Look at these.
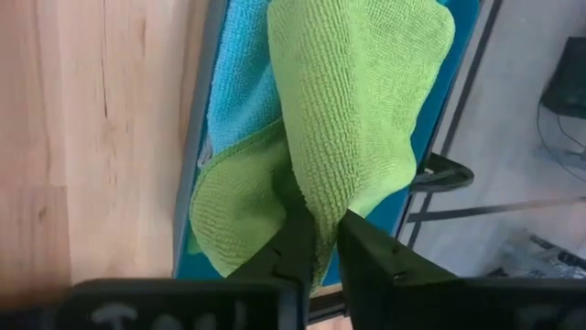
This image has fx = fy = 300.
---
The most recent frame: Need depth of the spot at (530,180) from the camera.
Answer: About 2520 millimetres.
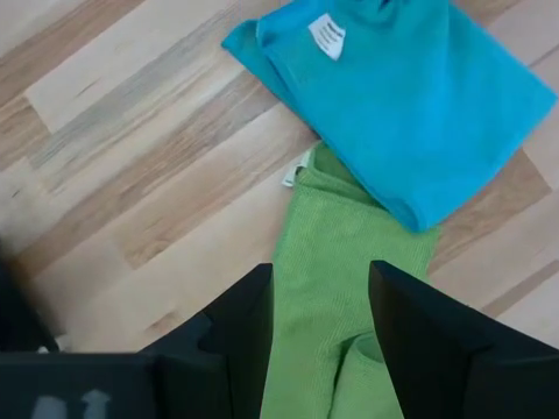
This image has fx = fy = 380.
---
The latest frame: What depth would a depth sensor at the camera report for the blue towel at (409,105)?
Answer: It's roughly 283 millimetres from the lens.
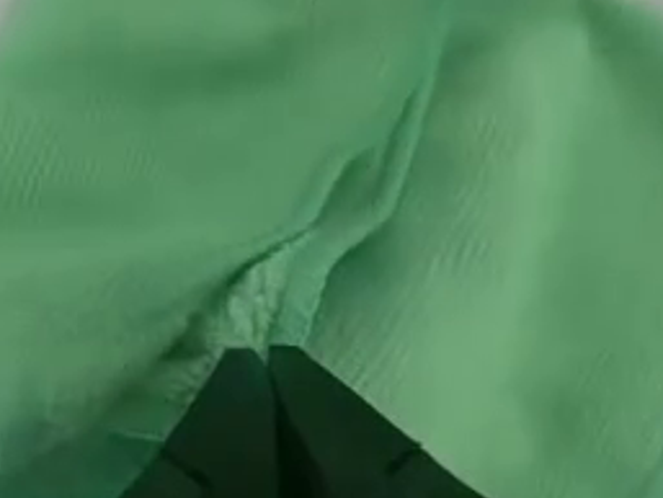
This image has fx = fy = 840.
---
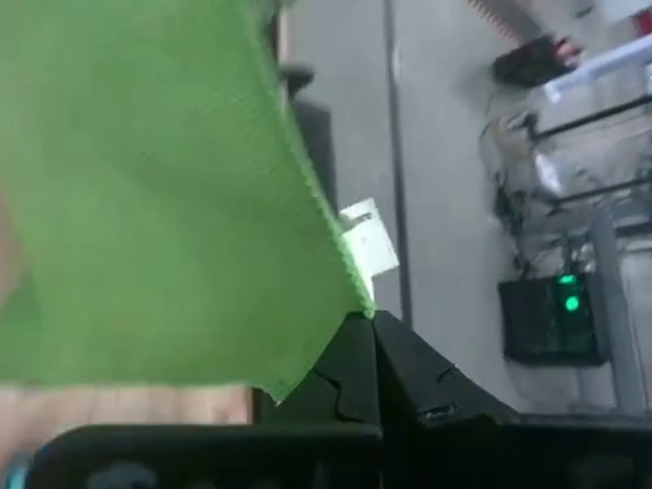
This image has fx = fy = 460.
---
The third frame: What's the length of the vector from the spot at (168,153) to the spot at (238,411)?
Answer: Somewhere around 92 millimetres.
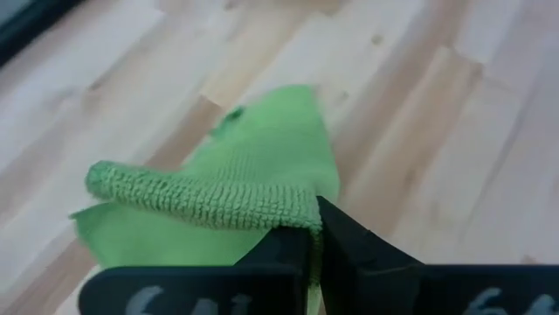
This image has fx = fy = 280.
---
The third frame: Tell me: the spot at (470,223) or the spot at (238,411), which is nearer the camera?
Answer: The spot at (238,411) is closest.
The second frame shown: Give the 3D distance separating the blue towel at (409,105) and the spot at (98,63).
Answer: Close to 250 millimetres.
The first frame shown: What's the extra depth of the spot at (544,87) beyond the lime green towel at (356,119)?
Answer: Roughly 1998 millimetres.
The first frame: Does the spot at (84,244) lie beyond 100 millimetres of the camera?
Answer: yes
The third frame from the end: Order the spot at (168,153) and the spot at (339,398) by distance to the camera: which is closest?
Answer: The spot at (339,398) is in front.
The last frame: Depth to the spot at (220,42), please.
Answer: Close to 289 millimetres.
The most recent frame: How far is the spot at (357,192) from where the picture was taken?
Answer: It's about 230 millimetres away.
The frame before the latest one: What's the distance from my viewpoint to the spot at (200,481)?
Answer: 35 millimetres, roughly.
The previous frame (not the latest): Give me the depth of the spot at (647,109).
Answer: About 2959 millimetres.
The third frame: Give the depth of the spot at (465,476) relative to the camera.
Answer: Depth: 179 millimetres.
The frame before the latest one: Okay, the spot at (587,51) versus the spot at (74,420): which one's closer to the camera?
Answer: I'd say the spot at (74,420).
